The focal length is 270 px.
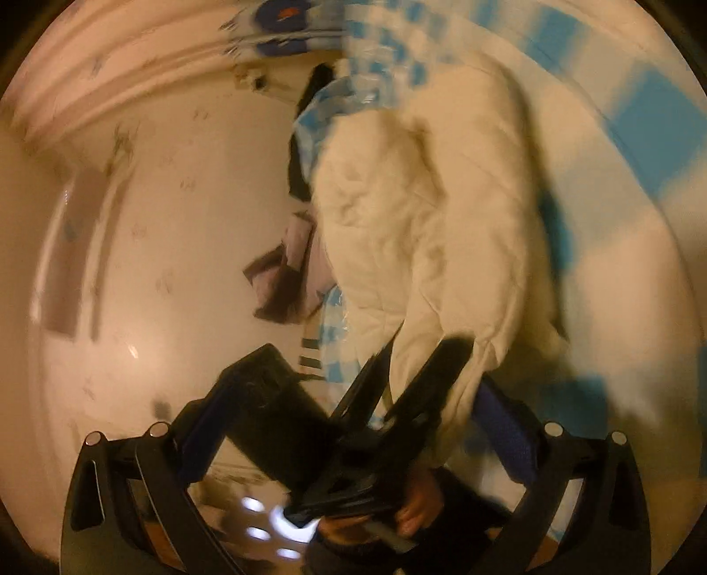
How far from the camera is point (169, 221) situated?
3.338 feet

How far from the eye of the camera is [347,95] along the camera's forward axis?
0.616 m

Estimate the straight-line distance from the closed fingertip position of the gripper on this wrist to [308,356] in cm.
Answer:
82.6

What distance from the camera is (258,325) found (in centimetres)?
99.0

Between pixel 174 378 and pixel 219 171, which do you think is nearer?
pixel 174 378

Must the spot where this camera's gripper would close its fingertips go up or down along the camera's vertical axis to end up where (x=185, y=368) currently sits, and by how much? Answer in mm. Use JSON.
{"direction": "down", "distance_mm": 254}

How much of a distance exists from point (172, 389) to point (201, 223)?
720mm

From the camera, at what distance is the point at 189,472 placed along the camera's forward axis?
0.067m

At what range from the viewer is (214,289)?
995mm

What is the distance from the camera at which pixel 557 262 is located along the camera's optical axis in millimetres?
125

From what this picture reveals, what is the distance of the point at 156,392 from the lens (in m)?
0.845

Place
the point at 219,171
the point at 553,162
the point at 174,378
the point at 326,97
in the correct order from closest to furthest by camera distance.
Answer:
the point at 553,162
the point at 326,97
the point at 174,378
the point at 219,171

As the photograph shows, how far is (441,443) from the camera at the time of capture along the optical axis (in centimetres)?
11.4

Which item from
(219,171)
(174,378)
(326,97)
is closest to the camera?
(326,97)

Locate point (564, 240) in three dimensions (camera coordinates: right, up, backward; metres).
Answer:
(0.121, 0.031, -0.119)

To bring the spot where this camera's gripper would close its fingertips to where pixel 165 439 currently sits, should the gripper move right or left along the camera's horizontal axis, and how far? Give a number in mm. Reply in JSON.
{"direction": "left", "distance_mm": 66}

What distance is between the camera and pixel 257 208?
1.094m

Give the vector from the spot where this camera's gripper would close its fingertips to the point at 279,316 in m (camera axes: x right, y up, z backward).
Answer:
(-0.255, -0.037, -0.767)

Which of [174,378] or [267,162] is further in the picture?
[267,162]

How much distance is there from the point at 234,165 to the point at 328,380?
3.522 feet

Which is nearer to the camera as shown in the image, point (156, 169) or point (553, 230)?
point (553, 230)

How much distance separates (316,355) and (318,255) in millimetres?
350

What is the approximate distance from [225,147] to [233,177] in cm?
21.6

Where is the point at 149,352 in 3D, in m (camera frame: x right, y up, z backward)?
(-0.853, -0.240, -0.877)

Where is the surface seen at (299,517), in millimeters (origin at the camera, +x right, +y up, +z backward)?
(-34, -139, -125)

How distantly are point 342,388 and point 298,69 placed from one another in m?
1.312

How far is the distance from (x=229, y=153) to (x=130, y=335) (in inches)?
38.70
